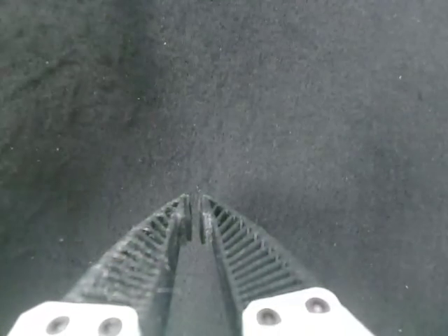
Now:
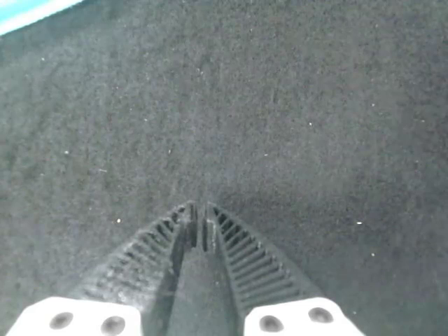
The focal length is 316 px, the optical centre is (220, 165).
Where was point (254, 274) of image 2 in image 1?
moved
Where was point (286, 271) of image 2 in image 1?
on the gripper
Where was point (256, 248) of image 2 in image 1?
on the gripper
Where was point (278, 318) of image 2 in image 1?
on the gripper
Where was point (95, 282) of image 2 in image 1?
on the gripper
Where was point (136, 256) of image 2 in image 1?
on the gripper
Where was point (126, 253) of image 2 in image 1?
on the gripper
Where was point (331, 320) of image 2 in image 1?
on the gripper
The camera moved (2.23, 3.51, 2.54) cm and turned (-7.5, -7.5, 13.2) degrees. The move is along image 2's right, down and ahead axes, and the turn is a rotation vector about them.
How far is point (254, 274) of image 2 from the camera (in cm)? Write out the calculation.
Same point in image 1: it moved, so can't triangulate
Estimated depth ≈ 9.5 cm
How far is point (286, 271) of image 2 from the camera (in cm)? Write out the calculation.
Same point in image 1: it moves with the camera, so can't triangulate
Estimated depth ≈ 9.5 cm
